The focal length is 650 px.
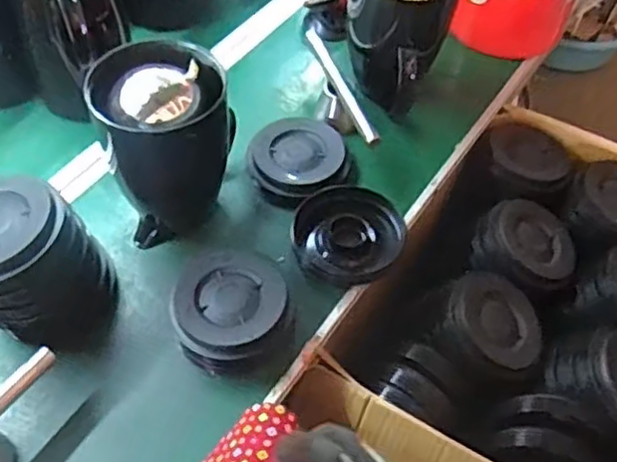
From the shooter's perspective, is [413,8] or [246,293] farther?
[413,8]

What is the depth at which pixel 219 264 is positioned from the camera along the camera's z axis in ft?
2.17

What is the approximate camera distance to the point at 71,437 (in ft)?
1.96

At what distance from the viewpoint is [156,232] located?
2.370 feet

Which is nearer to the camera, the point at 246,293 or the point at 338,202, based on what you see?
the point at 246,293

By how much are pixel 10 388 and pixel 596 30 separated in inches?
77.53

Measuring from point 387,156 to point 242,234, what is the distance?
207 mm

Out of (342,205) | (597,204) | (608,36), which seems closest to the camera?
(342,205)

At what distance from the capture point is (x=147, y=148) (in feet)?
2.10

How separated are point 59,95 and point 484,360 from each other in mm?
611

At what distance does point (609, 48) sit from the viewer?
203.7 cm

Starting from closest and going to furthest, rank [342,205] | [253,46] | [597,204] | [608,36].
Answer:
1. [342,205]
2. [597,204]
3. [253,46]
4. [608,36]

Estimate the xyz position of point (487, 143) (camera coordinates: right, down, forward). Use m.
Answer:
(0.241, -0.117, 0.881)

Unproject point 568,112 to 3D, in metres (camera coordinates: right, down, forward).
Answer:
(0.795, -0.364, 2.010)

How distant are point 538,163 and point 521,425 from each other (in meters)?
0.35

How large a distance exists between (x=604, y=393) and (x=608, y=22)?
1.64 m

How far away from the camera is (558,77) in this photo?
6.712 ft

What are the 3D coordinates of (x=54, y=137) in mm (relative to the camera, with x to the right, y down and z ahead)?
(-324, -119, 828)

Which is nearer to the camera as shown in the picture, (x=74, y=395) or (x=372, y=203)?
(x=74, y=395)

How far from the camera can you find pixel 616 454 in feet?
2.22

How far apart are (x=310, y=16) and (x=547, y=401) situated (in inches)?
24.24

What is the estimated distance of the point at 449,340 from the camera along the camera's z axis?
724mm

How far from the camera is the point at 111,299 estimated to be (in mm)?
662
